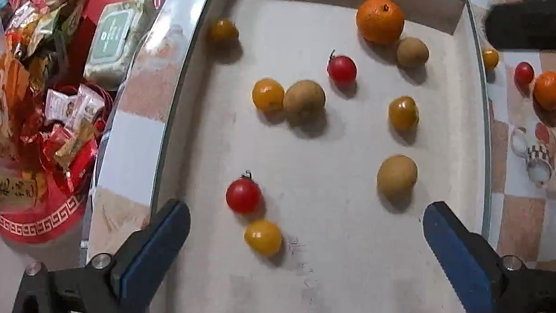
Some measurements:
Query: Which way would a fan aimed from the small yellow tomato at [490, 57] at the red cherry tomato at [342, 68] push the air, right or left as seen by the camera?
Result: Left
Query: To look directly at the big orange at [380, 21], should a person facing the camera head-on turn right or left?
Result: Left
Query: A person facing toward the camera: which side of the big orange at [380, 21] is the small yellow tomato at [490, 57] on for them, right or left?
Result: Left
Query: If a horizontal line swept up the image from its bottom edge, which would it touch first, the red cherry tomato at [342, 68] or the big orange at [380, 21]?
Result: The red cherry tomato
